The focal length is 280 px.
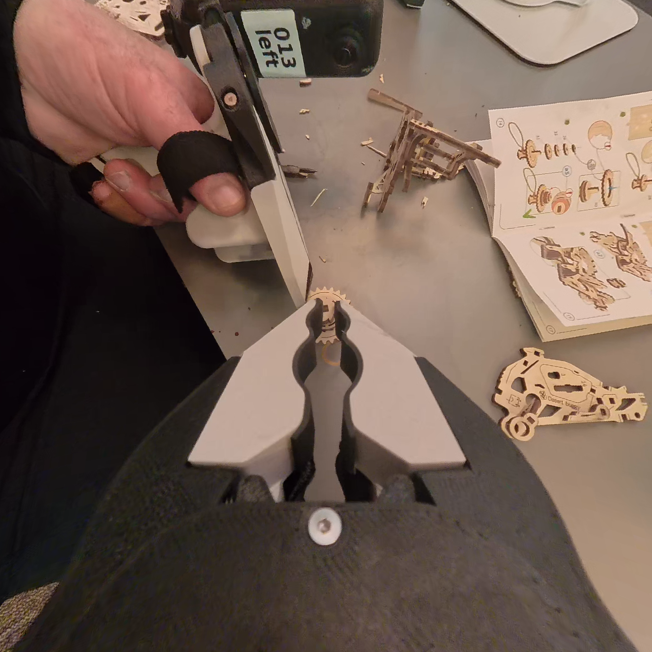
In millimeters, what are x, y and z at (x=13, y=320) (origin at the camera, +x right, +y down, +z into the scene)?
(-199, -3, 182)

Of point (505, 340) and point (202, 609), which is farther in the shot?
point (505, 340)

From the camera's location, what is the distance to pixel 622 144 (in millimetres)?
218

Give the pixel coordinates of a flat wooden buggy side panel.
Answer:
(560, 398)

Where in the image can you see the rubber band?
(330, 354)

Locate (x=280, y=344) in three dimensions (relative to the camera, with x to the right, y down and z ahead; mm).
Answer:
(-16, 7, 100)

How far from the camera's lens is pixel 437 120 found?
0.260 metres

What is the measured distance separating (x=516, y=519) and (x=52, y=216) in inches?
12.47

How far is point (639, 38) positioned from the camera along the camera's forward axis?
306 mm

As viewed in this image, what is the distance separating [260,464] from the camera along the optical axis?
6.4 cm

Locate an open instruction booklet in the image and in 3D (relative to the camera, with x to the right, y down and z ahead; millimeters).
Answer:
(582, 212), at (202, -89, 222)

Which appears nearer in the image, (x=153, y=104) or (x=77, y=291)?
(x=153, y=104)

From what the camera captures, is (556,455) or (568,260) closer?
(556,455)

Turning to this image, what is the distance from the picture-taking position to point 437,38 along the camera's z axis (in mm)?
298

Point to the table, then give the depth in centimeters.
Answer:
(411, 267), 21.0 centimeters

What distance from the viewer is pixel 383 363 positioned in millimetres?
92

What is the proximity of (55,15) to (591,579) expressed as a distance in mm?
373

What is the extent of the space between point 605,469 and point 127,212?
328 mm

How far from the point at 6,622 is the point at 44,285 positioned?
1009mm

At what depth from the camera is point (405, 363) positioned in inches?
3.61

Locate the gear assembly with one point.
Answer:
(328, 298)

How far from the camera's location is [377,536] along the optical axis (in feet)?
0.156
